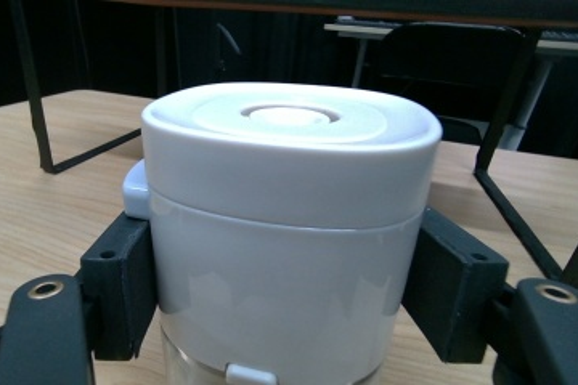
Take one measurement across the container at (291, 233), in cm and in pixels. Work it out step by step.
Real size ~ 5.5 cm
Edges: (151, 234), (416, 234)
Size in pixels = 416 - 151 = 265 px
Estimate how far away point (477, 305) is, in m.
0.067
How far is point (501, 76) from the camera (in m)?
0.956
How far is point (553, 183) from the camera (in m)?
0.428
